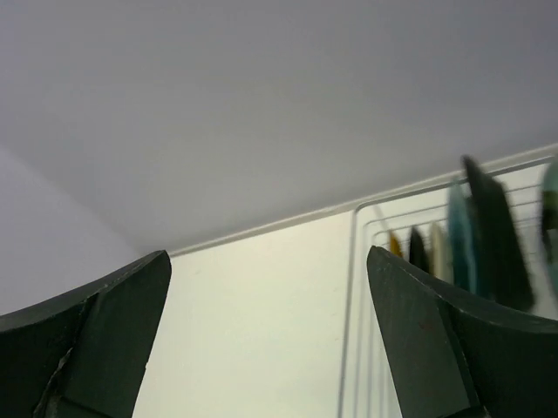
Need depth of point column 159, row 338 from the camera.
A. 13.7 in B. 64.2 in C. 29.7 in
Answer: C. 29.7 in
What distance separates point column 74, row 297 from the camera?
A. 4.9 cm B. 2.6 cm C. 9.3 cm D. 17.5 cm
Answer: C. 9.3 cm
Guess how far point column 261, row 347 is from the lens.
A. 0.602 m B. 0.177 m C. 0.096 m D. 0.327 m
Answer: A. 0.602 m
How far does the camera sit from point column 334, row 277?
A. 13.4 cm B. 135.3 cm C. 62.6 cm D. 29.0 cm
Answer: C. 62.6 cm
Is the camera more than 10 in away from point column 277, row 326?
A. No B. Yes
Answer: B. Yes
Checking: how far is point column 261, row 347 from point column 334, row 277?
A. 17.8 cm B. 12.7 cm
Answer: A. 17.8 cm
